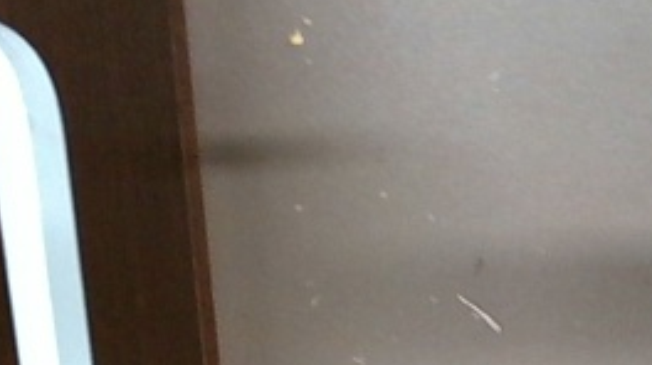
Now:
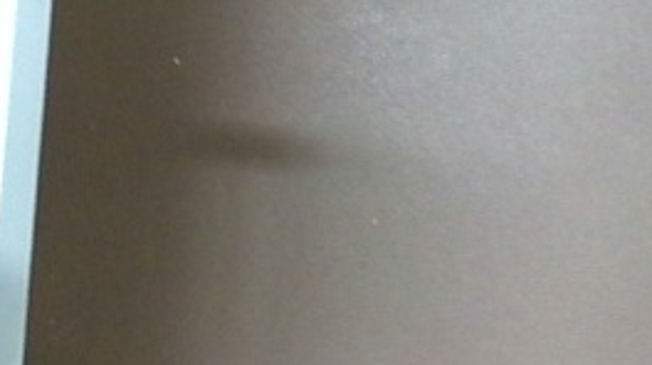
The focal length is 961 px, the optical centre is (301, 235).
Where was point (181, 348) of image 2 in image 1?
out of view
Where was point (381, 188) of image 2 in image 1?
out of view
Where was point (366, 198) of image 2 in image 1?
out of view
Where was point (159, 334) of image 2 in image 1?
out of view
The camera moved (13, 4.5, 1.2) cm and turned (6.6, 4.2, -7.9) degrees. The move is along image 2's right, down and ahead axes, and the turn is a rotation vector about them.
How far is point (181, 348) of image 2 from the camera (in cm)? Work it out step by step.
In image 1: out of view, so can't triangulate
Depth by eye ≈ 27.2 cm
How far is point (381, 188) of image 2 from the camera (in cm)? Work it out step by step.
In image 1: out of view, so can't triangulate
Depth by eye ≈ 25.8 cm
